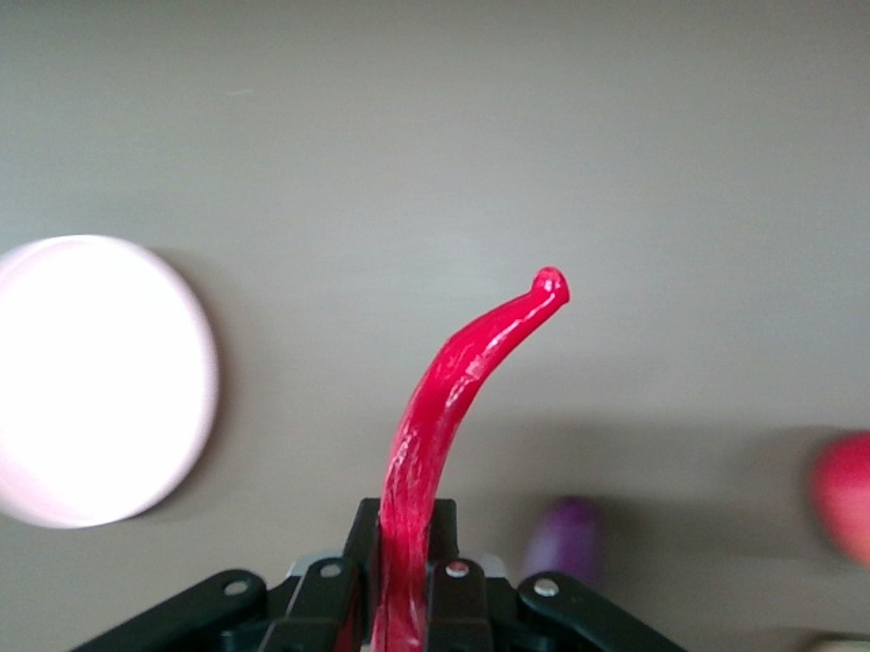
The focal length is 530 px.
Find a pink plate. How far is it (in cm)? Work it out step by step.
Position in the image: (95, 381)
Edge pixels: (109, 237), (109, 522)
Apparent size = 522 - 237 = 285 px
Real size ≈ 19.8 cm
Depth = focal length * real size / apparent size = 530 * 19.8 / 285 = 36.8 cm
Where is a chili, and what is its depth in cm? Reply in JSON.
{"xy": [462, 394], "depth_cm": 13.7}
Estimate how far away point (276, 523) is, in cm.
35.8
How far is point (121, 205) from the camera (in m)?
0.376
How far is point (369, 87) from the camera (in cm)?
34.5
